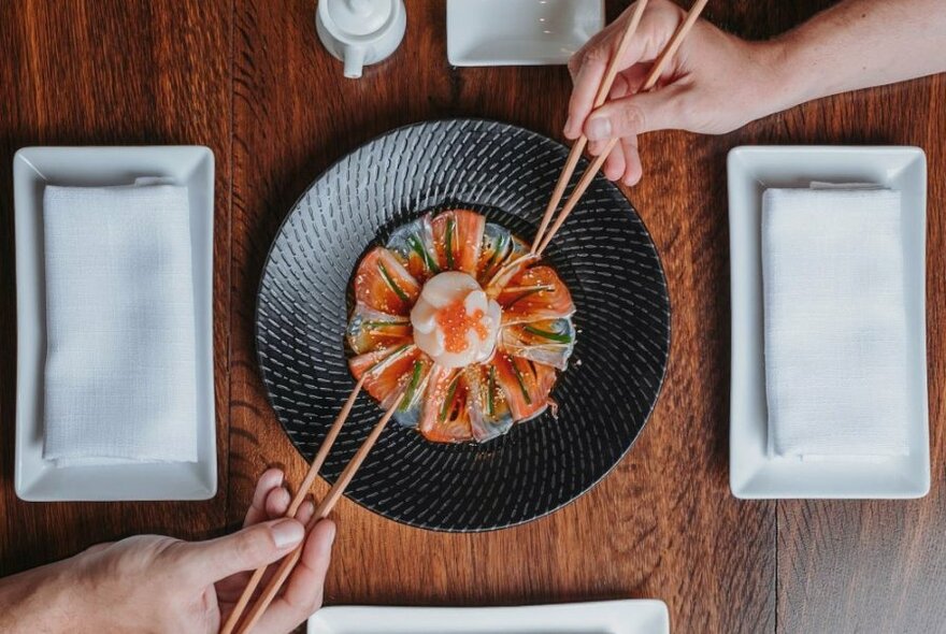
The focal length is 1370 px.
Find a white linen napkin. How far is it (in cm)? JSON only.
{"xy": [118, 326], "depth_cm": 92.6}
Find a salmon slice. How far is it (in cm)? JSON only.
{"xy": [445, 407], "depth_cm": 93.8}
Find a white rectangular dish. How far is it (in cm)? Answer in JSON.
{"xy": [32, 320], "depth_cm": 93.3}
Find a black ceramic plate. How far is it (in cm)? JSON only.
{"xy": [512, 203], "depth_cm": 94.1}
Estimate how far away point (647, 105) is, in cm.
88.0
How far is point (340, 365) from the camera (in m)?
0.935
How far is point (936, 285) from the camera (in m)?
0.953
